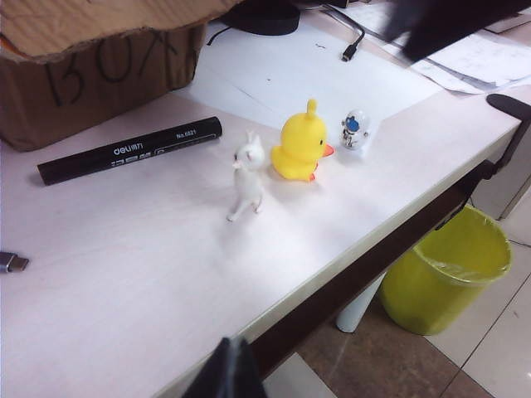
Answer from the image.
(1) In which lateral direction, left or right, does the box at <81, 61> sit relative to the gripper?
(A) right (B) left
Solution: B
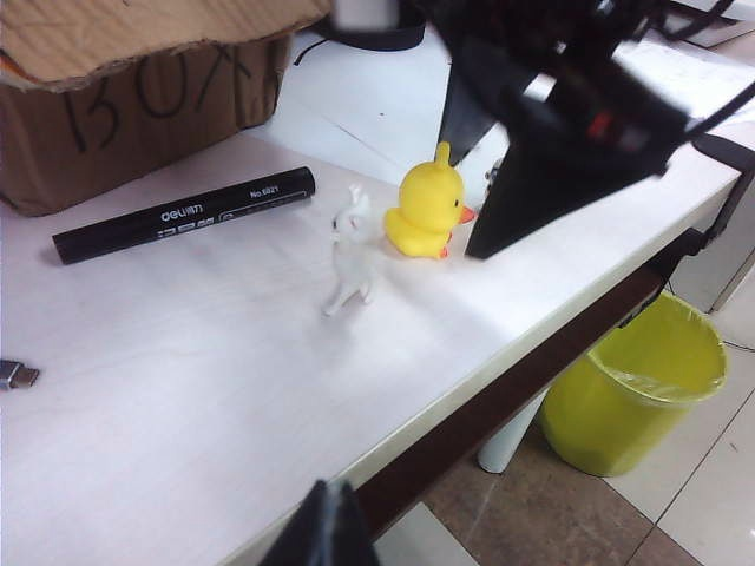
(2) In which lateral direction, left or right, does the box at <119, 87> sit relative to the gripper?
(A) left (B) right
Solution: A
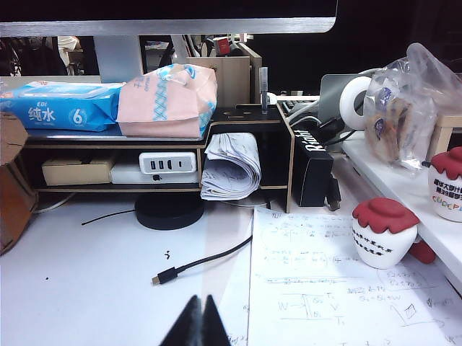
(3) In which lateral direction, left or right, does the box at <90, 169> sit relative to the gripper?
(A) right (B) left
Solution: B
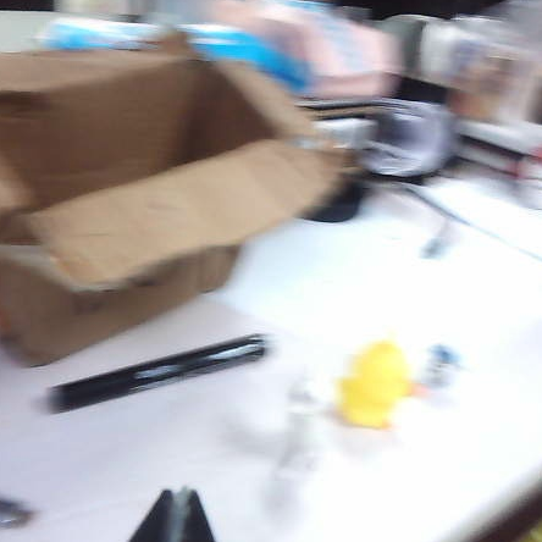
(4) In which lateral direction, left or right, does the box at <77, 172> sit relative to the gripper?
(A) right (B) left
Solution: B
